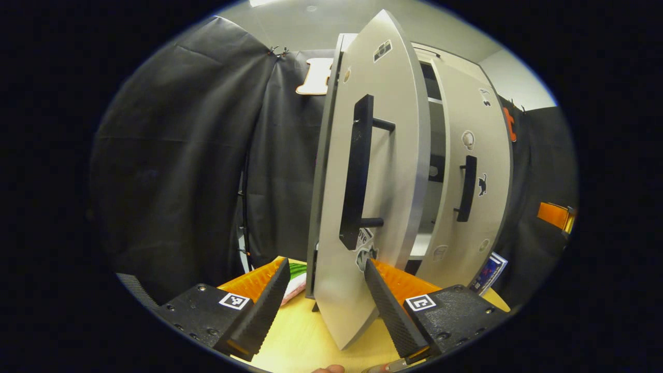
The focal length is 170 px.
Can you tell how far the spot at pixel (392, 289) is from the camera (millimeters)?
Approximately 83 mm.
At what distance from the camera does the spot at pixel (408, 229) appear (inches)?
Approximately 4.3 in.
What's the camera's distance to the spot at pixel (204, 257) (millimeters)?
Approximately 446 mm.
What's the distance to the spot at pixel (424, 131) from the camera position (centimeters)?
Approximately 10.3 cm.
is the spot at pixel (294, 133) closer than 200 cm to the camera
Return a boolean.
True
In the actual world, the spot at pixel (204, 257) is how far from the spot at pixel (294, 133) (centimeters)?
Approximately 71.1 cm.
